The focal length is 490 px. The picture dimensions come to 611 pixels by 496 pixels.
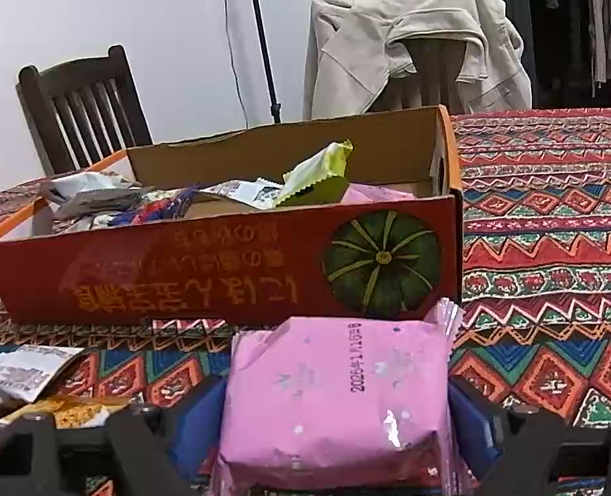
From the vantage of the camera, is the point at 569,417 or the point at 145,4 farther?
the point at 145,4

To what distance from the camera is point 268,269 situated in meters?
0.26

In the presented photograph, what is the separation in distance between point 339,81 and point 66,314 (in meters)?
1.00

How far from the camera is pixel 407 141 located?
42.9 cm

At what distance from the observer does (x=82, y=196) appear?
1.103 ft

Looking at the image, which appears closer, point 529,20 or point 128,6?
point 128,6

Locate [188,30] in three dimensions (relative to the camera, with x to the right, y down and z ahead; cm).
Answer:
(-41.0, -74.9, 156.1)

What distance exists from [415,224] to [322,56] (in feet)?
3.47

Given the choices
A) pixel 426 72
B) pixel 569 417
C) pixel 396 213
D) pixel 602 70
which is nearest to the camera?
pixel 569 417

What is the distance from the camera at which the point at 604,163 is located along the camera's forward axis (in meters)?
0.42

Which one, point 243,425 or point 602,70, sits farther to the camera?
point 602,70

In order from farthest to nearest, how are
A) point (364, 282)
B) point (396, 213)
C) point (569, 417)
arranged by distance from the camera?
point (364, 282) → point (396, 213) → point (569, 417)

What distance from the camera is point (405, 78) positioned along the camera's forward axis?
117.5 cm

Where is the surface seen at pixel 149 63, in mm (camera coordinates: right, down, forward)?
(-474, -555, 1366)

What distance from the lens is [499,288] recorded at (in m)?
0.26

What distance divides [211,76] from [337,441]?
1.76m

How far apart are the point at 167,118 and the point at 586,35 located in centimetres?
265.1

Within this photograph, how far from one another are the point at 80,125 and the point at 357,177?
0.86m

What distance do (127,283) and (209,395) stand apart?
18.1cm

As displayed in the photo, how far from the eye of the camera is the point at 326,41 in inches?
46.05

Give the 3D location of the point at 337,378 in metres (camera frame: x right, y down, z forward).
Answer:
(0.008, 0.033, 0.123)

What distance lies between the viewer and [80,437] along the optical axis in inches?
3.32

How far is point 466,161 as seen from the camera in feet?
1.57
